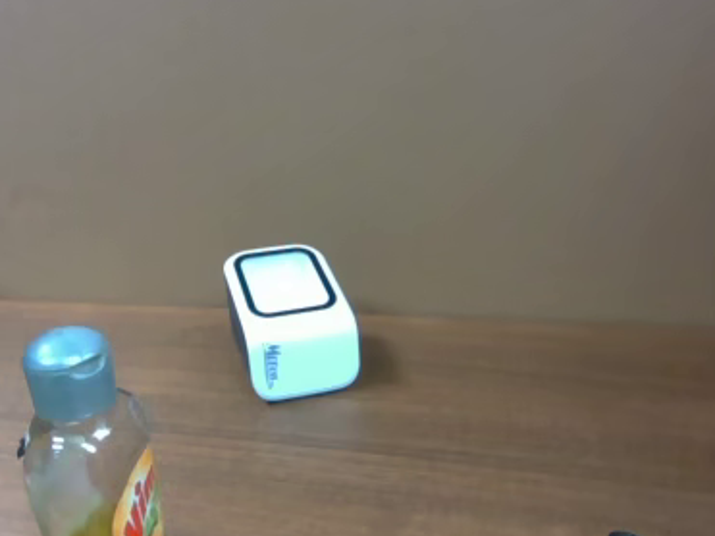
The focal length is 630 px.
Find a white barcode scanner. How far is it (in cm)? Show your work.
Pixel: (293, 321)
Edges: (233, 331), (350, 310)
Apparent size = sqrt((350 - 233)^2 + (331 - 310)^2) = 119 px
Actual size: about 9.4 cm
Distance from the camera = focal length * actual size / apparent size = 630 * 9.4 / 119 = 49.8 cm
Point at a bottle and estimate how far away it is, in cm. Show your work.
Pixel: (89, 461)
Edges: (36, 519), (159, 494)
Apparent size = sqrt((159 - 36)^2 + (519 - 494)^2) = 126 px
Actual size: about 4.6 cm
Distance from the camera = focal length * actual size / apparent size = 630 * 4.6 / 126 = 23.0 cm
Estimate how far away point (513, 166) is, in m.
0.54
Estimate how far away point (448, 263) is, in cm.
59.5
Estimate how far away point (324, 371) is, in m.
0.49
